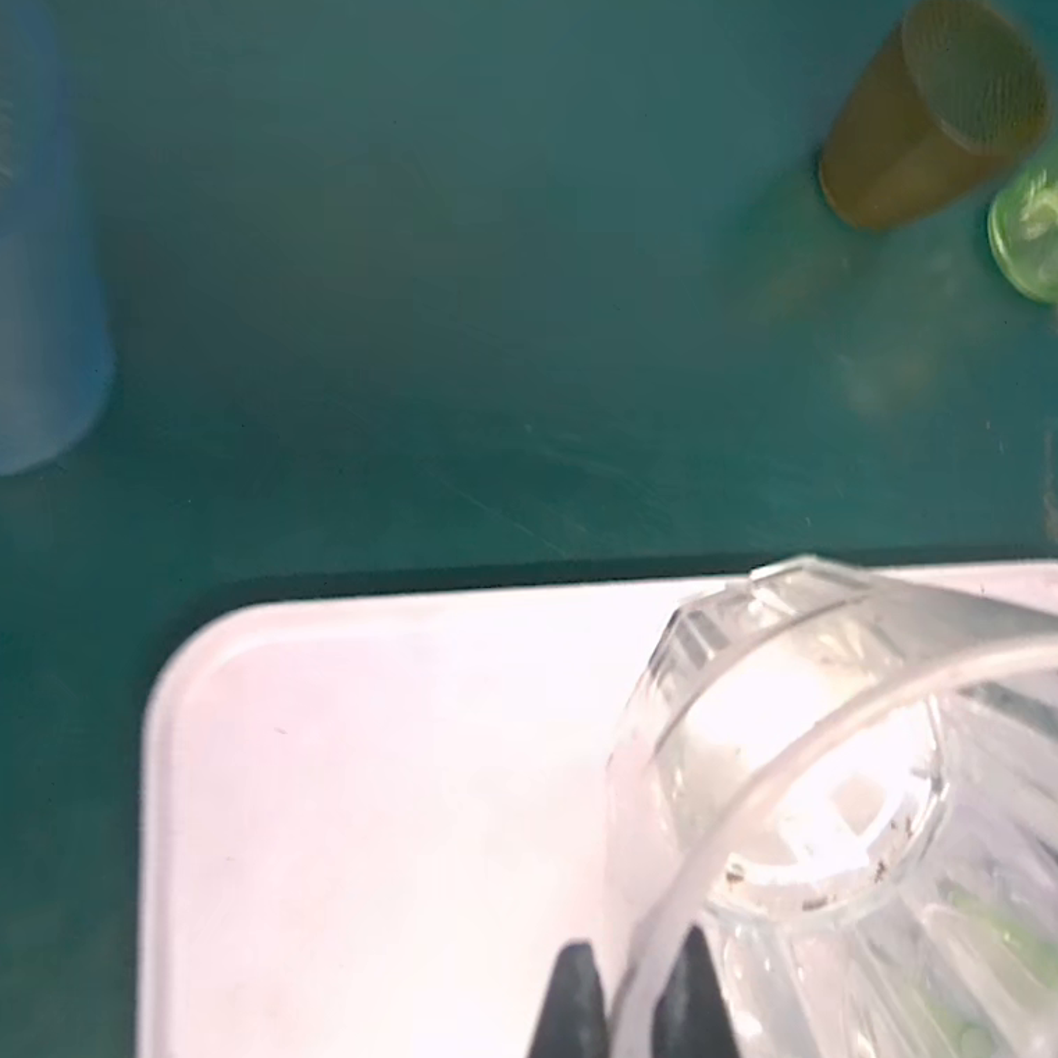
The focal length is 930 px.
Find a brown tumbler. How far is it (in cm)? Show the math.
Position in the image: (946, 114)
Endpoints: (869, 63), (986, 180)
Apparent size = √((986 - 869)² + (180 - 63)²) = 165 px
Actual size ≈ 6.5 cm
Distance = focal length · actual size / apparent size = 930 · 6.5 / 165 = 36.6 cm
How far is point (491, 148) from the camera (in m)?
0.371
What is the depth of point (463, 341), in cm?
34.4
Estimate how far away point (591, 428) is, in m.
0.353
